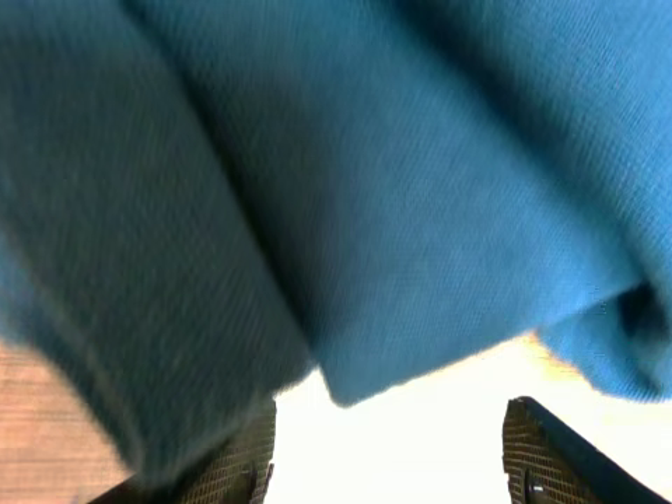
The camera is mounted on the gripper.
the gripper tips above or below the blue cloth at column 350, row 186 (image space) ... below
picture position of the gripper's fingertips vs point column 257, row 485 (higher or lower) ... higher
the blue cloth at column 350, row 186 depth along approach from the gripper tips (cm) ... 3
